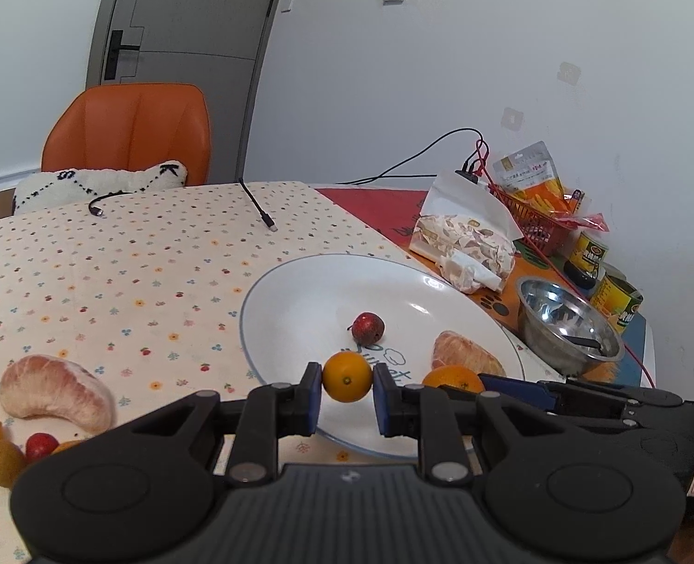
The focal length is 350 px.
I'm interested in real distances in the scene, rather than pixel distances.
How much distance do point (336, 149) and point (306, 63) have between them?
0.455 meters

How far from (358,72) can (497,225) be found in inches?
36.60

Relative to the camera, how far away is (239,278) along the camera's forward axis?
30.7 cm

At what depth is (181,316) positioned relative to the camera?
245 mm

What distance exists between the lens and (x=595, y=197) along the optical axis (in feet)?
1.989

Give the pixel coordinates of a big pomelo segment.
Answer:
(57, 392)

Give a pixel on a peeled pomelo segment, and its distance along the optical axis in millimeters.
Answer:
[467,355], 228 millimeters

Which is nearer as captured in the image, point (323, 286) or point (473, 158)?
point (323, 286)

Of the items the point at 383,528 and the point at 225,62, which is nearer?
the point at 383,528

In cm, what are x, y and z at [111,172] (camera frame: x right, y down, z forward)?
(-54.9, -25.7, 63.9)

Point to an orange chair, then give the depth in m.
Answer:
[131,133], 0.695 m

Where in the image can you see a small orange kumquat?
(347, 377)

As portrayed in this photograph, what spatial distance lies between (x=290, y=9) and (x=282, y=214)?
1.442m

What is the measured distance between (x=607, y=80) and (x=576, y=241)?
1.299ft

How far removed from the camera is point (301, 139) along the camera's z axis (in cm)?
134.0

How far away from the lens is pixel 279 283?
25.7 centimetres

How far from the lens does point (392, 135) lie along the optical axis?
1.004 meters

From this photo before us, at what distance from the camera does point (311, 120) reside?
1270 mm

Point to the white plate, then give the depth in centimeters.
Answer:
(279, 304), 24.9 centimeters

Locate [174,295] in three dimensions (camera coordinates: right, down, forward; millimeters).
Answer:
(-145, 11, 263)

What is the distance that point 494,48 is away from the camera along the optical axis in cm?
68.6

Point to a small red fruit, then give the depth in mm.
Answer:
[368, 328], 249 mm

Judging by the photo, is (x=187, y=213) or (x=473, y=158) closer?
(x=187, y=213)
